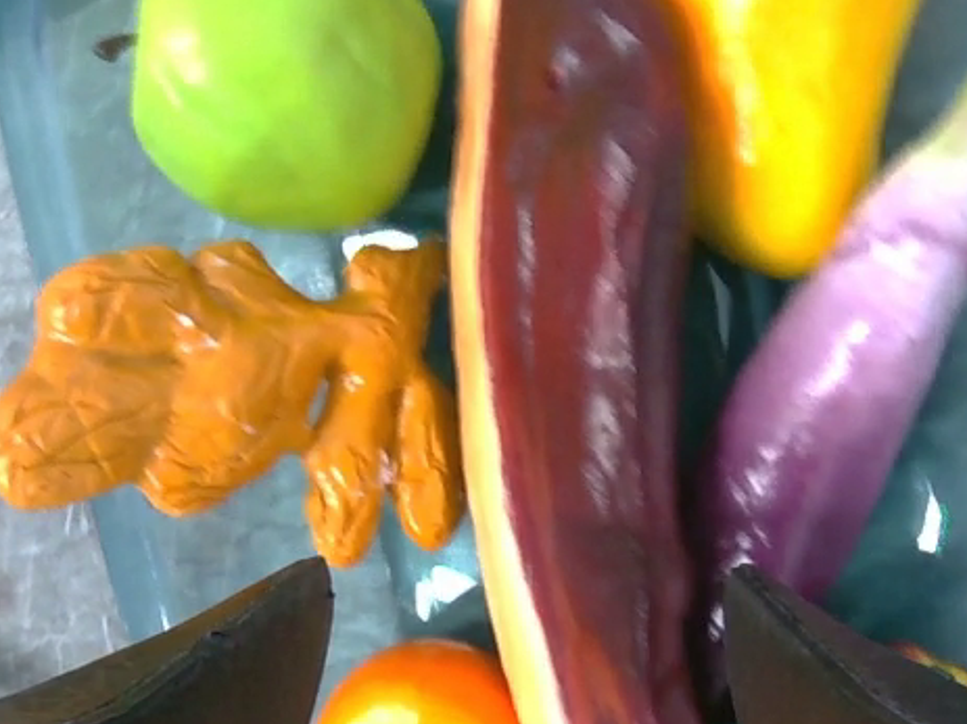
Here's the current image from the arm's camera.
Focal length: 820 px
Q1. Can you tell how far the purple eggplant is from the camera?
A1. 7.3 inches

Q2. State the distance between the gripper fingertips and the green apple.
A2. 4.9 inches

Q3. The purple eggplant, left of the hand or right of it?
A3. Right

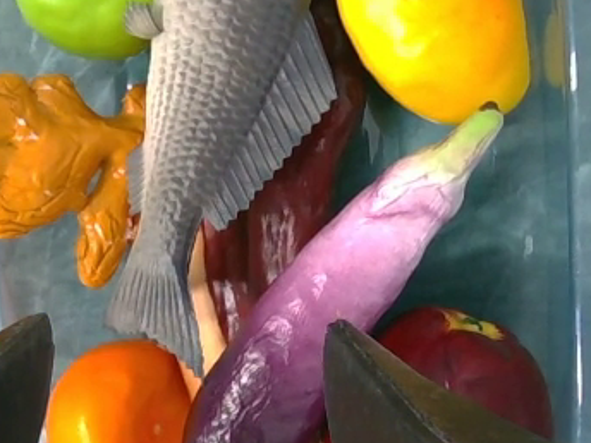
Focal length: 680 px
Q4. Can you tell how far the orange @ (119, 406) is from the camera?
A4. 11.3 inches

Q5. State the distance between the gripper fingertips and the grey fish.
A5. 4.6 inches

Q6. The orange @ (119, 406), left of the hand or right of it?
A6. Left

